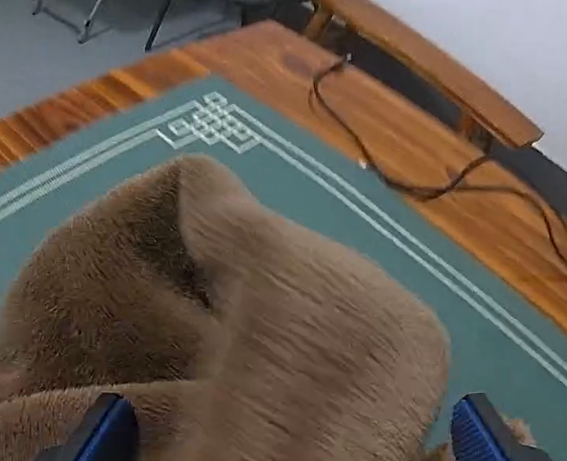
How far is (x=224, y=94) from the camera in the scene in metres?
0.43

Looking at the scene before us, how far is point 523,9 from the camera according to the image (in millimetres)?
1384

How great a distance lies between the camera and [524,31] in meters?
1.42

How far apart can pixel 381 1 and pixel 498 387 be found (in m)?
1.70

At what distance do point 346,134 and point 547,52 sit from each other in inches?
54.54

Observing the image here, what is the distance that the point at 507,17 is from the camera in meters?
1.43

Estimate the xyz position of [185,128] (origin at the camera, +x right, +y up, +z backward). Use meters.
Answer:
(-0.081, 0.084, -0.388)

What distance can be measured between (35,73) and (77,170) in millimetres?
1587

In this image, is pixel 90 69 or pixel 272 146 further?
pixel 90 69

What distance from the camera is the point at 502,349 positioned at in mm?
320

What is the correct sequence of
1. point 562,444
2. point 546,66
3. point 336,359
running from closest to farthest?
point 336,359 → point 562,444 → point 546,66

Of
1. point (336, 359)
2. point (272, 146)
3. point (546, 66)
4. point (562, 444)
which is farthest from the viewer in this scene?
point (546, 66)

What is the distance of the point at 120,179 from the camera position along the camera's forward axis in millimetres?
333

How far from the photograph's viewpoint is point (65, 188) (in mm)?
314

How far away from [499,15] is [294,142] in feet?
4.72

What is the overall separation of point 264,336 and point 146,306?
47 mm

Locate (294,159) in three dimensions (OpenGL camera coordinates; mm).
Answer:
(9, 58, -395)

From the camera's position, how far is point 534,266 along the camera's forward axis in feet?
1.31

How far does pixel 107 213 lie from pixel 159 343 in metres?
0.04

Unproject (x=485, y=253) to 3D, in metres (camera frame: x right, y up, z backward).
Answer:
(0.174, -0.018, -0.391)

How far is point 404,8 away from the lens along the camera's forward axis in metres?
1.63
